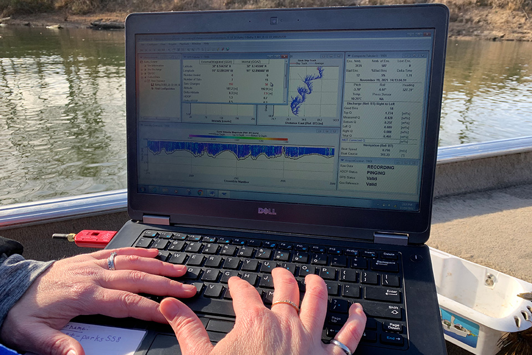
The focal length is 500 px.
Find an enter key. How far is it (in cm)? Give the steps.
Position in the image: (382, 294)
Edges: (364, 292), (400, 296)
Apparent span = √((400 − 364)² + (296 − 292)²) = 36 px
True span ≈ 3.4 cm
Depth = focal length × true span / apparent span = 500 × 3.4 / 36 = 47.2 cm
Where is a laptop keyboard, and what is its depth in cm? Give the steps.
Position in the image: (300, 261)
Edges: (134, 246), (402, 299)
Apparent span = √((402 − 134)² + (299 − 246)²) = 273 px
True span ≈ 27.2 cm
Depth = focal length × true span / apparent span = 500 × 27.2 / 273 = 49.8 cm
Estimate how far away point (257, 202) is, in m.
0.573
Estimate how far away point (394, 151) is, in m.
0.536
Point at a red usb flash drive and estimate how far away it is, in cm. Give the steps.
Position in the image: (88, 238)
Edges: (51, 237), (112, 238)
Apparent span = √((112 − 51)² + (238 − 237)²) = 61 px
True span ≈ 7.2 cm
Depth = focal length × true span / apparent span = 500 × 7.2 / 61 = 59.0 cm
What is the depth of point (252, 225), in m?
0.577
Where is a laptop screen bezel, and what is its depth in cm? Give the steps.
Position in the image: (291, 211)
Edges: (127, 137), (440, 111)
Apparent span = √((440 − 127)² + (137 − 111)²) = 314 px
True span ≈ 34.5 cm
Depth = focal length × true span / apparent span = 500 × 34.5 / 314 = 54.9 cm
